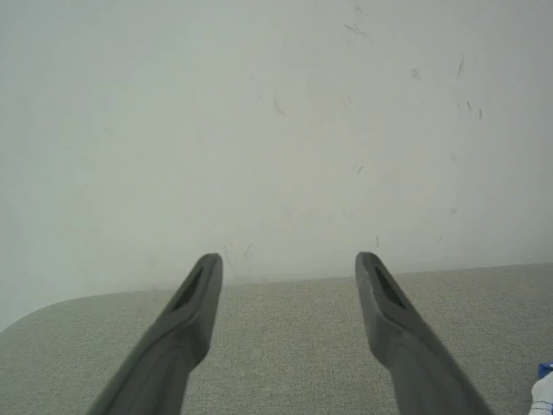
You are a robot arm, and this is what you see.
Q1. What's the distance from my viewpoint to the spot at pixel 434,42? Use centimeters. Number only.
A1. 43.7

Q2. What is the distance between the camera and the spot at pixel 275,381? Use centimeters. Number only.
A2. 29.0

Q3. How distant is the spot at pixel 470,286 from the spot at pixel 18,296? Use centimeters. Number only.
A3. 76.4

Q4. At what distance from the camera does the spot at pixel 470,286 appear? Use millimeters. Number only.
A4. 379

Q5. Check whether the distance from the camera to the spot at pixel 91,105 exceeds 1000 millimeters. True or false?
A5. false

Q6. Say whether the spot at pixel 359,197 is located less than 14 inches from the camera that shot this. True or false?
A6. false

